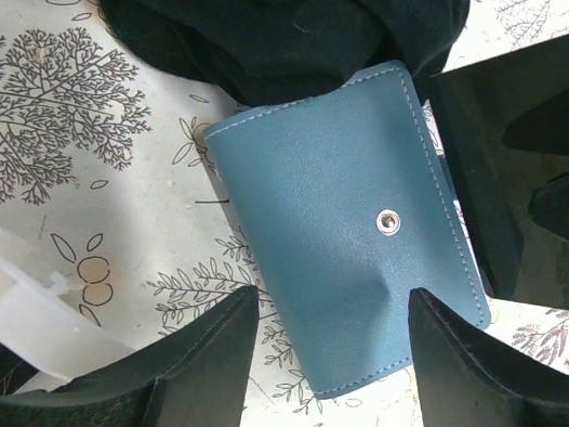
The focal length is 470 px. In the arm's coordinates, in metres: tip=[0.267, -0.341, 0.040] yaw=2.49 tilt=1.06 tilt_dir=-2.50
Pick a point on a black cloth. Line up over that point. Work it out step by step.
Black cloth: pixel (273, 36)
Where the gripper would land: (319, 297)
Offset right in the image ≈ -0.029 m
Offset up in the image ≈ 0.068 m
Image right, in the arm's axes = (cos(yaw), sin(yaw)) = (cos(2.49), sin(2.49)) = (-0.795, 0.606)
Image up, in the arm's axes = (-sin(yaw), cos(yaw)) = (-0.606, -0.795)
Move = offset right × image right + offset up × image up = -0.029 × (-0.795, 0.606) + 0.068 × (-0.606, -0.795) = (-0.018, -0.072) m
New position = tip + move = (0.267, -0.341) + (-0.018, -0.072) = (0.249, -0.413) m
Distance to move = √((-0.018)² + (-0.072)²) = 0.074 m
Lined up already (within 0.02 m)? 0.074 ≥ 0.02, so no
